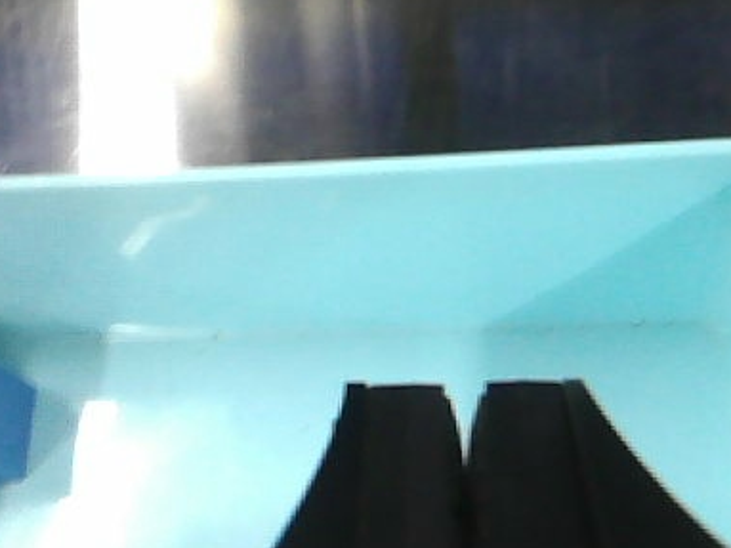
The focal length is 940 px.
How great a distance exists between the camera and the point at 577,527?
0.088 m

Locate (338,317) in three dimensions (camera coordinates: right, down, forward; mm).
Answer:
(-9, 15, 341)

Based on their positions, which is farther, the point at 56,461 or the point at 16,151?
the point at 16,151

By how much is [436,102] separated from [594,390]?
0.475 feet

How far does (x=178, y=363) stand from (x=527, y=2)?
0.215 metres

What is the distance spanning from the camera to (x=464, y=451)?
0.353 ft

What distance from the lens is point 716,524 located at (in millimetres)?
294

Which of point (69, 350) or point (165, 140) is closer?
point (69, 350)

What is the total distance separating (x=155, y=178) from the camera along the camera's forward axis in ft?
0.903

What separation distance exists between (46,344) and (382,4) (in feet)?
0.666

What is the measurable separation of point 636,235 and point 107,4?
0.297 meters

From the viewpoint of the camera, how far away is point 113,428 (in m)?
0.351

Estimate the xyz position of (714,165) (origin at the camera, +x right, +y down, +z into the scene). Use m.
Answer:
(0.094, -0.029, 0.245)

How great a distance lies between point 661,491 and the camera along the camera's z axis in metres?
0.093

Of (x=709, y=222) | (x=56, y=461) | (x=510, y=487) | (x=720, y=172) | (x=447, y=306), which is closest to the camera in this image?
(x=510, y=487)

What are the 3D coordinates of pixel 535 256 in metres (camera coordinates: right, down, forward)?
(0.053, -0.005, 0.291)

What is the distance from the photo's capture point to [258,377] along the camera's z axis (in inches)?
13.69

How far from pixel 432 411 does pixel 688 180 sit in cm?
17.2

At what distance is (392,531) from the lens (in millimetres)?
90

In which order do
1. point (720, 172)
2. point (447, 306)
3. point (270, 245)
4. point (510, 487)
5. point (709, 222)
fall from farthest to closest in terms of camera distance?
point (447, 306), point (270, 245), point (709, 222), point (720, 172), point (510, 487)

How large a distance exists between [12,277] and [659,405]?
22.0cm

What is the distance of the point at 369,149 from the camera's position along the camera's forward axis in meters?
0.393

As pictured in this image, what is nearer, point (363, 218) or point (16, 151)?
point (363, 218)
